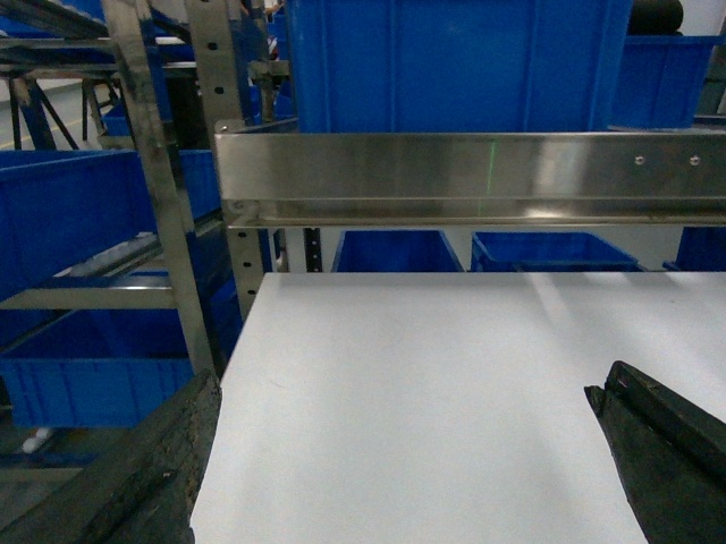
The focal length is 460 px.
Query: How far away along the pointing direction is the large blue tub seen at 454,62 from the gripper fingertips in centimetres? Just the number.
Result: 42.8
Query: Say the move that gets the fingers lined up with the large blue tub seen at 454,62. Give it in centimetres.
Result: right: 7.3; up: 2.6
